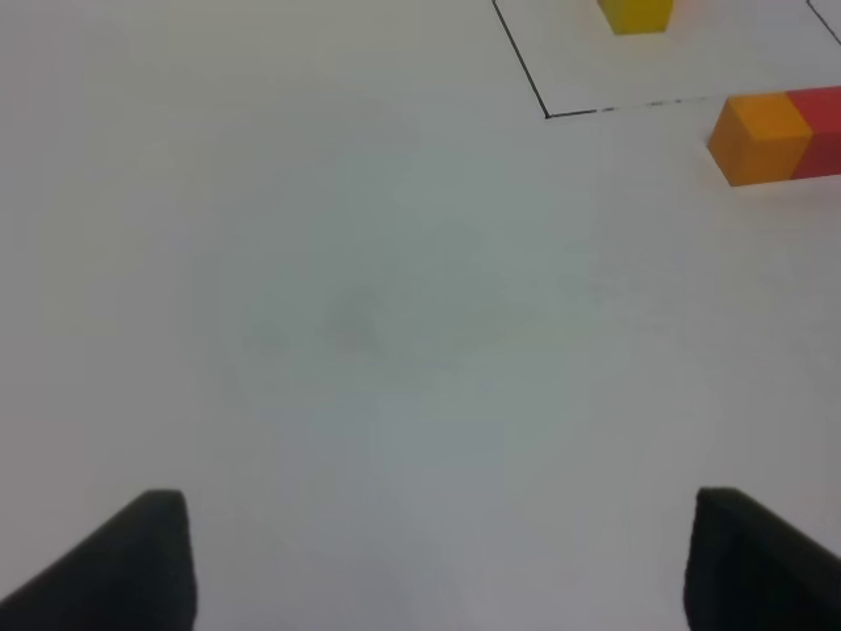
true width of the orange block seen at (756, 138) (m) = 0.060
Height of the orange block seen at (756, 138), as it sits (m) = 0.037
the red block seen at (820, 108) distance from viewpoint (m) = 0.475
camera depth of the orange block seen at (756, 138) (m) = 0.462
